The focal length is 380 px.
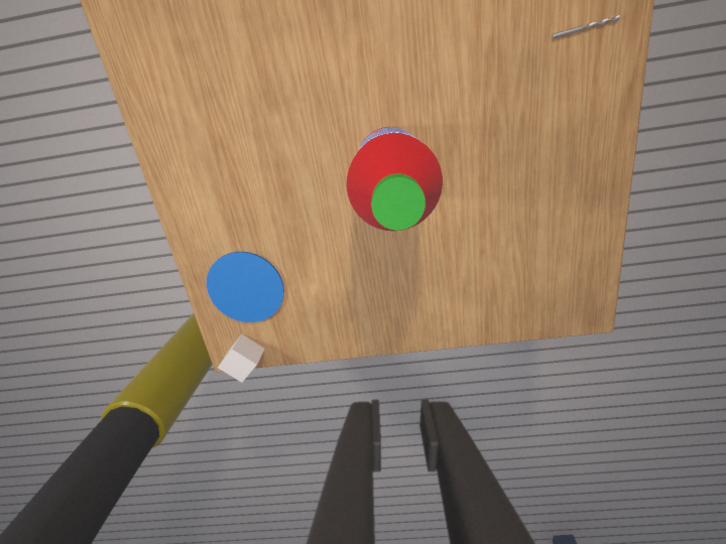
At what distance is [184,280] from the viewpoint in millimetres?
461

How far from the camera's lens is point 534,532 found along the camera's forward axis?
1.623 m

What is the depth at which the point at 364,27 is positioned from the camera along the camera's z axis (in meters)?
0.351

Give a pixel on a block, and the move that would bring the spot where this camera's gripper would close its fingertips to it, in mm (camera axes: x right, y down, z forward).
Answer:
(241, 358), offset (-159, 62, 345)

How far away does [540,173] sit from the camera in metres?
0.396

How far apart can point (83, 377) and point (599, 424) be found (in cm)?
189.6

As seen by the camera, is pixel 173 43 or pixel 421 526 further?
pixel 421 526

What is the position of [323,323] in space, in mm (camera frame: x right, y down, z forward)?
(-50, 66, 478)

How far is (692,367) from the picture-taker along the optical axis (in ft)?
4.165

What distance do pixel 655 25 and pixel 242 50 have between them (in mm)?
1046

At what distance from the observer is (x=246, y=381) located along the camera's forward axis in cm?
136.5

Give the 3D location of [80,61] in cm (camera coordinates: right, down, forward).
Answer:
(-73.3, -54.5, 98.0)

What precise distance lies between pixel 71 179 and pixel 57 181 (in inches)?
1.64

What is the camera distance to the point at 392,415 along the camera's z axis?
140.1 centimetres

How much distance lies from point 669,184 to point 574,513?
4.421 feet

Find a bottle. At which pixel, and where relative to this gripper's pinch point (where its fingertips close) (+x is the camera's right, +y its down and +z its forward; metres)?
(394,190), offset (0.006, -0.087, 0.095)

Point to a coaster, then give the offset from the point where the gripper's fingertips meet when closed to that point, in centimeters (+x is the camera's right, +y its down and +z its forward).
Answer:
(245, 286), offset (-15.3, -2.5, 34.2)

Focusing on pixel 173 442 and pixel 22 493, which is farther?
pixel 22 493

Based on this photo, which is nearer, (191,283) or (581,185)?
(581,185)

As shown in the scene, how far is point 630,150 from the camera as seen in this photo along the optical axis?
384 mm
